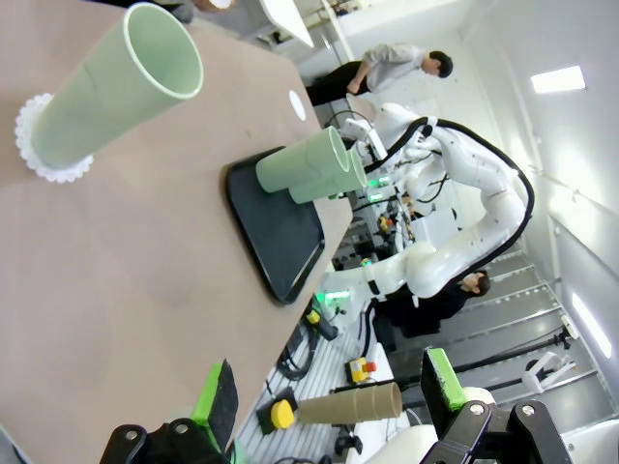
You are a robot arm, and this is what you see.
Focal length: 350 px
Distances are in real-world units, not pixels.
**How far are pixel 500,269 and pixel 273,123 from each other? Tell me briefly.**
The distance separating pixel 500,269 and pixel 273,123 is roughly 5.00 meters.

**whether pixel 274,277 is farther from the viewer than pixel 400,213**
Nope.

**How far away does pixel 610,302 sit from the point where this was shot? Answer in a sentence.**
Relative to the camera, pixel 610,302 sits at a depth of 2.56 meters.

